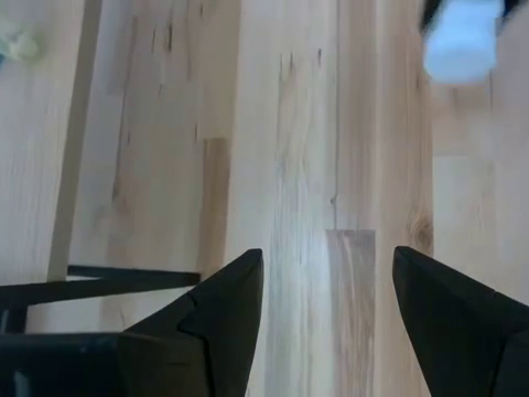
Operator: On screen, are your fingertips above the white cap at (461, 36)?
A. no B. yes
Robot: A
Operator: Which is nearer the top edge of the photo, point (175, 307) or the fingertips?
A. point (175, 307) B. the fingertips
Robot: B
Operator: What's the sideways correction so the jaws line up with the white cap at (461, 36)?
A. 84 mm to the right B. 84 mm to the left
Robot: A
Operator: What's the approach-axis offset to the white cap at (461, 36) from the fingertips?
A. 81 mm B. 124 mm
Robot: B
